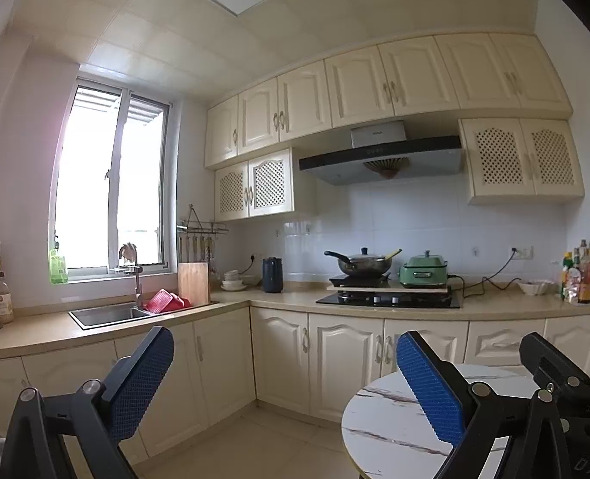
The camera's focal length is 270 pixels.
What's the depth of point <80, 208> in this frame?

149.7 centimetres

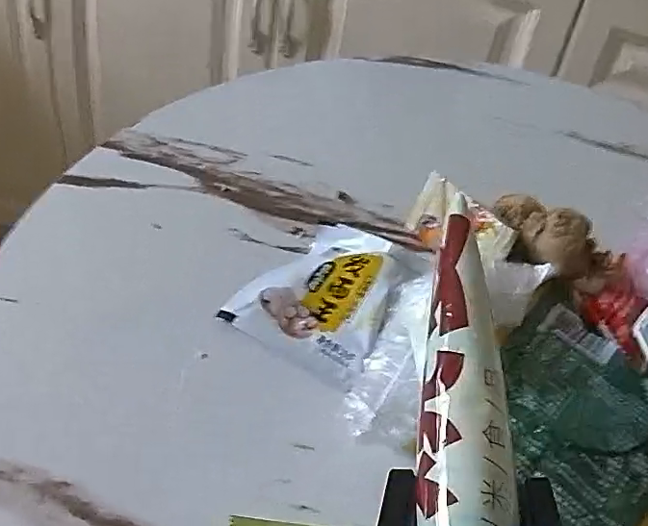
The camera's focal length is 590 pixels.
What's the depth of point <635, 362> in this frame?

27.1 centimetres

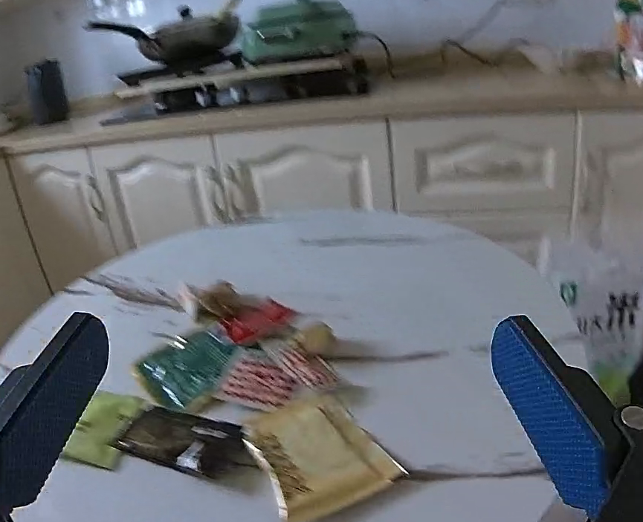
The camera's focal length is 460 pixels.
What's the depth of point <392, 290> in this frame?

48.7 centimetres

